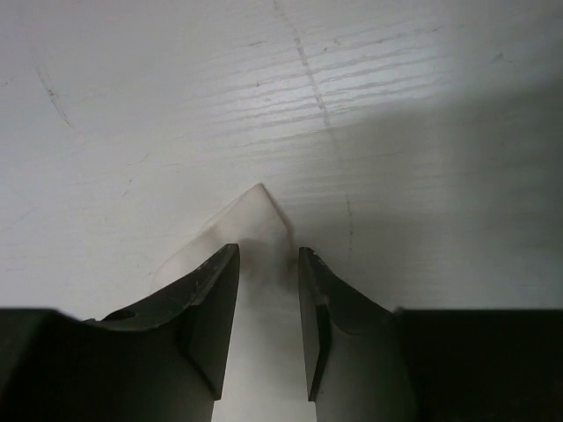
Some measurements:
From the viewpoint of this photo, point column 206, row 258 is 0.162 m away.
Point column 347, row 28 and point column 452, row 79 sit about 0.041 m from each other.
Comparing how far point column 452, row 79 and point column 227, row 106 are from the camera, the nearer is point column 452, row 79.
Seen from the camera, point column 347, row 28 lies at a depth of 0.123 m.
